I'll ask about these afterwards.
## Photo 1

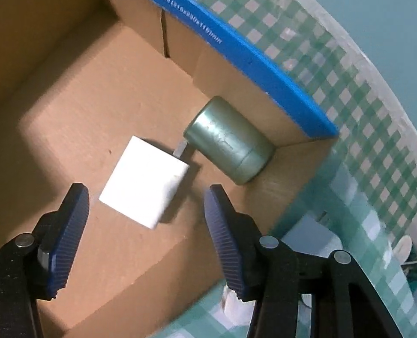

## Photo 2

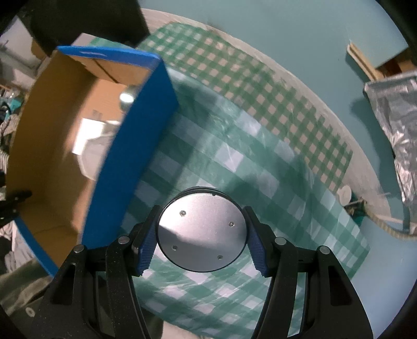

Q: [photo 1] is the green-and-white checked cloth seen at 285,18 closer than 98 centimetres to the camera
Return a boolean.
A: true
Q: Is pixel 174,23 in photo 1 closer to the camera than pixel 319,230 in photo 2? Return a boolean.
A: true
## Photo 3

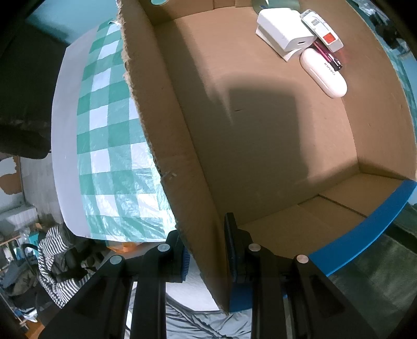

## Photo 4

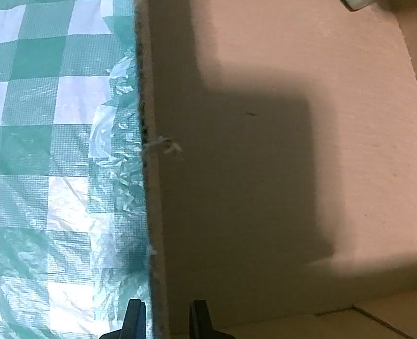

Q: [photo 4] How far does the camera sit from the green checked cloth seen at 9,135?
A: 19.6 centimetres
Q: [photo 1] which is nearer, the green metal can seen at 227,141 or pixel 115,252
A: the green metal can seen at 227,141
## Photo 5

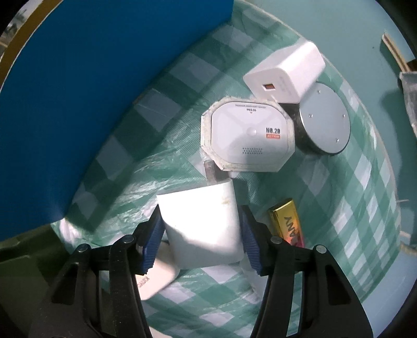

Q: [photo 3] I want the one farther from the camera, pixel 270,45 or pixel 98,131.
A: pixel 98,131
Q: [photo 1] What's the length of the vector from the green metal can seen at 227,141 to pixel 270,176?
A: 4.1 centimetres
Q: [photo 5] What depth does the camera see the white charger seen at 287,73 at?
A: 7.1 centimetres
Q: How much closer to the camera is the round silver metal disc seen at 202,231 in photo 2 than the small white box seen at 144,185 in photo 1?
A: 10.2 centimetres
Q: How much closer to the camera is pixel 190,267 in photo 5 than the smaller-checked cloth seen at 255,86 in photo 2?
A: 44.9 centimetres
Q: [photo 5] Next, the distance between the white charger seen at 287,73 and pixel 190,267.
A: 14.4 centimetres
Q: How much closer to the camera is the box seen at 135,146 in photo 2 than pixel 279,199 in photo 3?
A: 3.7 centimetres
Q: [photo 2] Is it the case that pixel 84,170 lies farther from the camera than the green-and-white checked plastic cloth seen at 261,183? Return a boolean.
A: false
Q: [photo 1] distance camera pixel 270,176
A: 18.2 centimetres
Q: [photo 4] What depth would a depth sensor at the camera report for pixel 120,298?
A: 20.3 centimetres
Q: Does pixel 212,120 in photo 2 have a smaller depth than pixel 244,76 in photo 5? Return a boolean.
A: false
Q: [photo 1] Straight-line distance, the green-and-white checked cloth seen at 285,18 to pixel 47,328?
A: 78.6 centimetres
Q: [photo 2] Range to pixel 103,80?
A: 22.9 centimetres
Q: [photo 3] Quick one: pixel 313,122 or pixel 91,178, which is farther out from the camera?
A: pixel 91,178
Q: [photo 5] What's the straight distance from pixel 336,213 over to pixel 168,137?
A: 18.2 centimetres
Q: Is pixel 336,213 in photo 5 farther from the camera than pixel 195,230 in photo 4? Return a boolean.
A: false
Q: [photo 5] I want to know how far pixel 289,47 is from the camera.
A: 8.4 centimetres
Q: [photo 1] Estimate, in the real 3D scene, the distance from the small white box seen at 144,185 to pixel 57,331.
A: 19.9 centimetres
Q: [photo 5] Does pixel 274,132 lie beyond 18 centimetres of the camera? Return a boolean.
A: false
